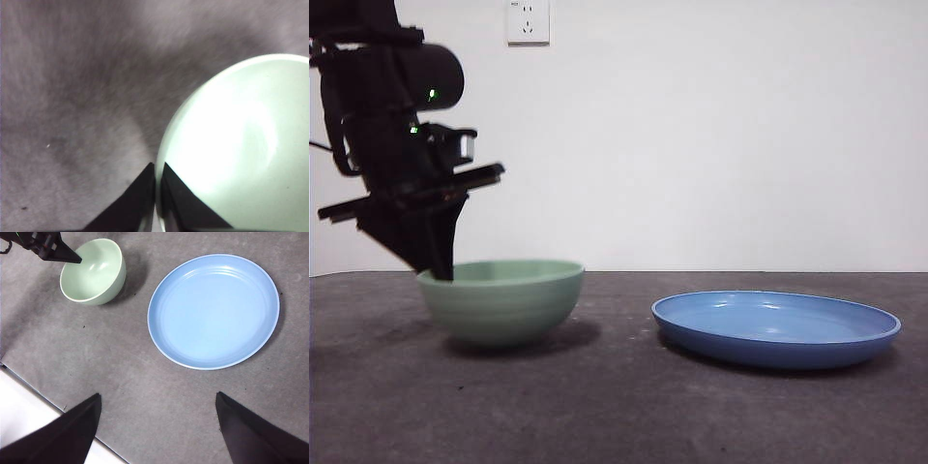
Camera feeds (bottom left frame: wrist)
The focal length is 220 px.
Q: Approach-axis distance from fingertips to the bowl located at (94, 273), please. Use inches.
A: 14.8 in from the fingertips.
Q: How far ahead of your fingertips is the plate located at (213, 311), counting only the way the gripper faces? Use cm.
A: 25.0 cm ahead.
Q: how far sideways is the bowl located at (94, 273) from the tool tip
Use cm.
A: 13.3 cm left to line up with the bowl located at (94, 273).
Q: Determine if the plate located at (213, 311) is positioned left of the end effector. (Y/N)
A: N
